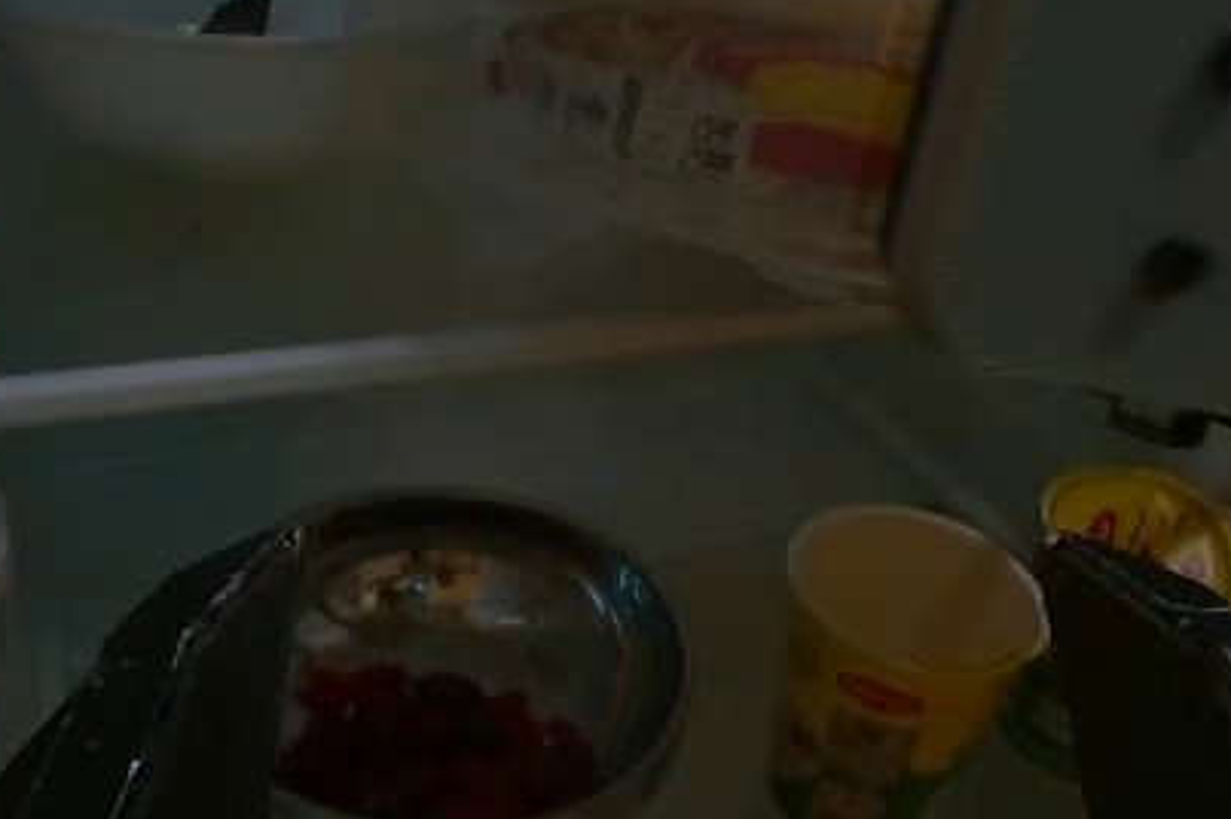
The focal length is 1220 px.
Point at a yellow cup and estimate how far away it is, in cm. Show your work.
Position in the image: (905, 664)
Edges: (786, 670), (1008, 691)
Size in the image = √((1008 - 786)² + (691 - 670)²) = 223 px
Physical size ≈ 7.0 cm
Depth = focal length · physical size / size in the image = 1220 · 7.0 / 223 = 38.3 cm
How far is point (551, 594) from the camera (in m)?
0.440
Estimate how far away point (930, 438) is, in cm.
59.5
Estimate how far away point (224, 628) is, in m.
0.087
